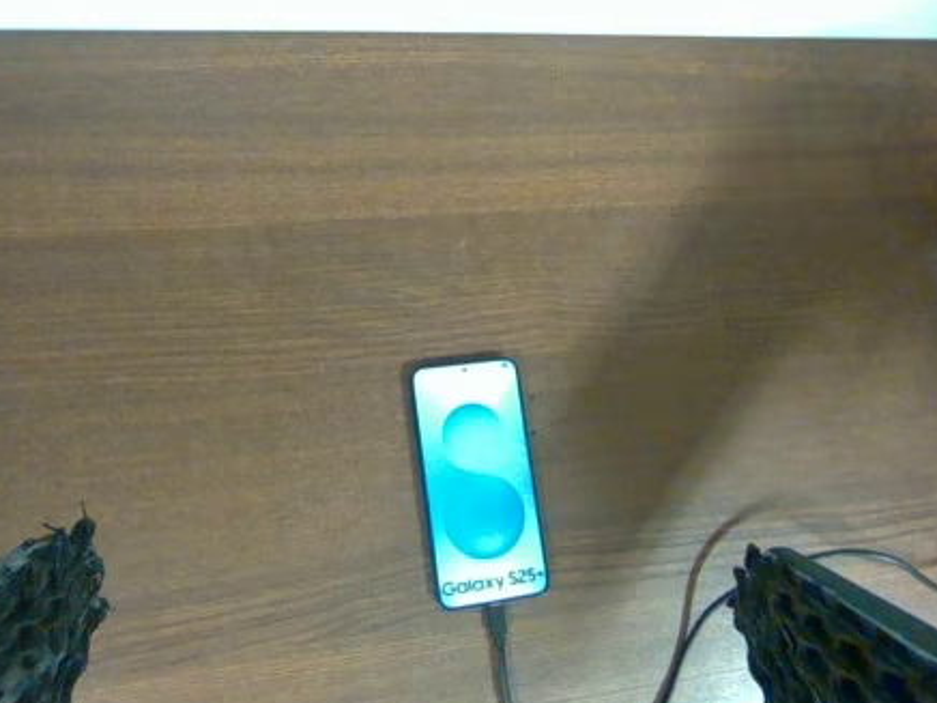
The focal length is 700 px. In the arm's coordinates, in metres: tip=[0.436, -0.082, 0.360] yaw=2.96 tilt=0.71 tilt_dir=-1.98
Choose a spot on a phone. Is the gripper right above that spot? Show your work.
Phone: at (465, 392)
Where the gripper would land: (319, 513)
Gap right in the image ~ 0.095 m
Gap up in the image ~ 0.081 m
Image right, in the arm's axes = (cos(yaw), sin(yaw)) = (cos(2.96), sin(2.96)) = (-0.984, 0.181)
Image up, in the arm's axes = (-sin(yaw), cos(yaw)) = (-0.181, -0.984)
Move = gap right * image right + gap up * image up = 0.095 * (-0.984, 0.181) + 0.081 * (-0.181, -0.984) = (-0.108, -0.063) m
New position = tip + move = (0.436, -0.082) + (-0.108, -0.063) = (0.328, -0.145) m
Distance to move = sqrt((-0.108)**2 + (-0.063)**2) = 0.125 m
Lined up (within 0.02 m)? 0.125 >= 0.02, so no
